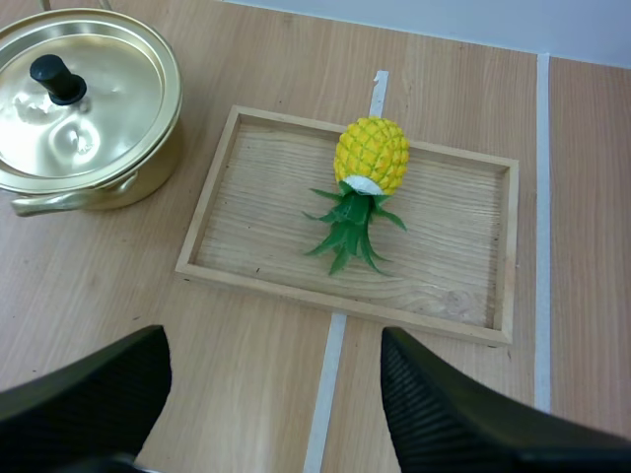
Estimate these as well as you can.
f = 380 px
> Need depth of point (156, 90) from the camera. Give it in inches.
About 11.7 inches from the camera.
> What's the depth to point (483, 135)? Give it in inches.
Around 14.5 inches.
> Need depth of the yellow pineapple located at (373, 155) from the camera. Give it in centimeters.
Maybe 28.5 centimeters.
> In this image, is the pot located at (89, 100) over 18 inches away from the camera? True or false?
false
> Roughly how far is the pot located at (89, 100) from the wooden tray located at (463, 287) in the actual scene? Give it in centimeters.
~32.6 centimeters
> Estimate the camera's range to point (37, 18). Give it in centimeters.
Roughly 31.0 centimeters.
